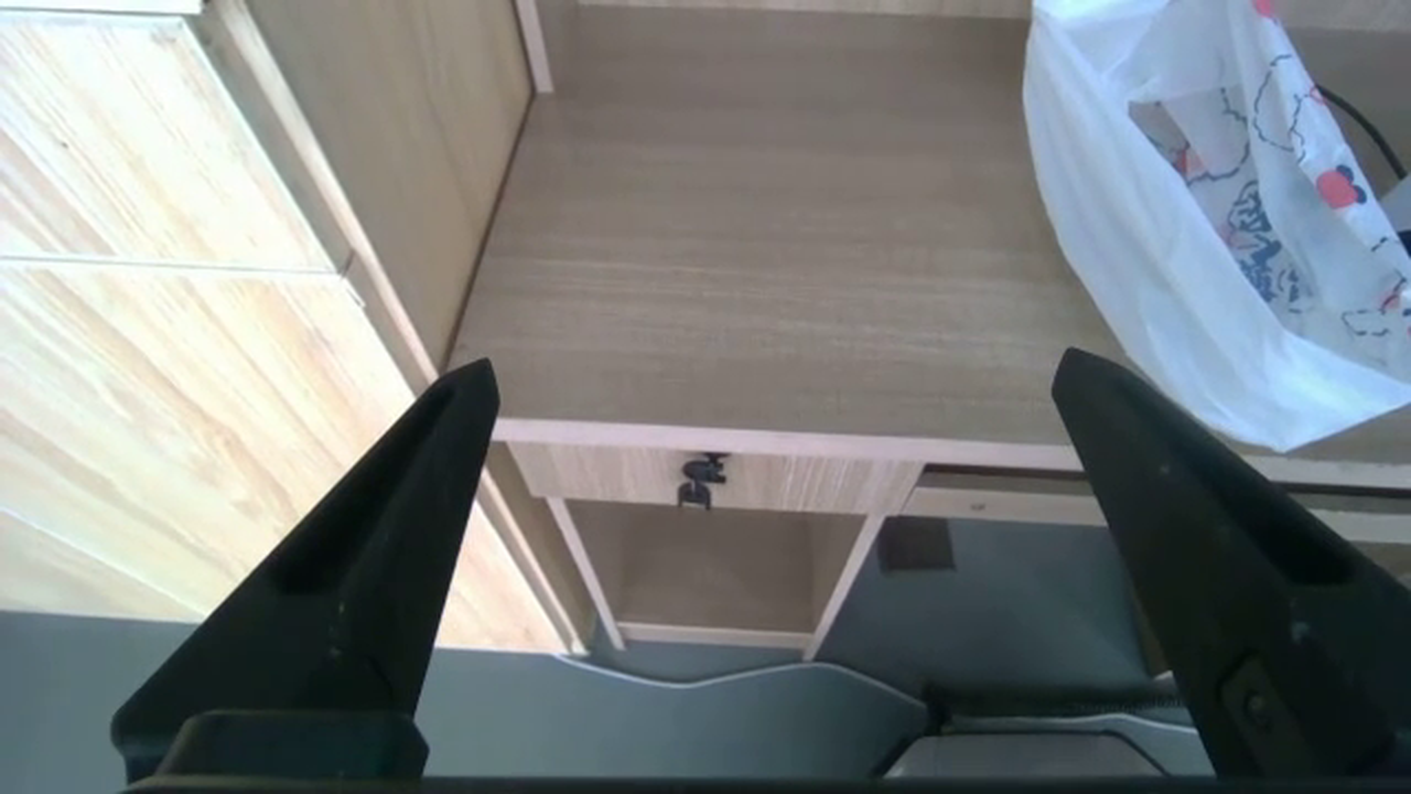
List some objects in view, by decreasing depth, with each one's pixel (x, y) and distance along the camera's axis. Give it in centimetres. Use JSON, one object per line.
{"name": "white plastic bag", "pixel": [1198, 181], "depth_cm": 53.3}
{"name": "light wood cabinet", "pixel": [761, 285], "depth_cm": 49.6}
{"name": "light wood cabinet", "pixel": [239, 239], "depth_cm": 33.8}

